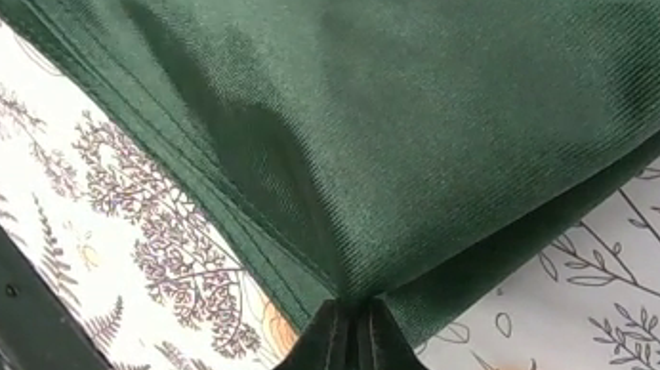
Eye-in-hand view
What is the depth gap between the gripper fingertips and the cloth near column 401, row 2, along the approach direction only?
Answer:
around 0.033 m
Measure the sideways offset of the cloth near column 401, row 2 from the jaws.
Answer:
0.008 m to the right
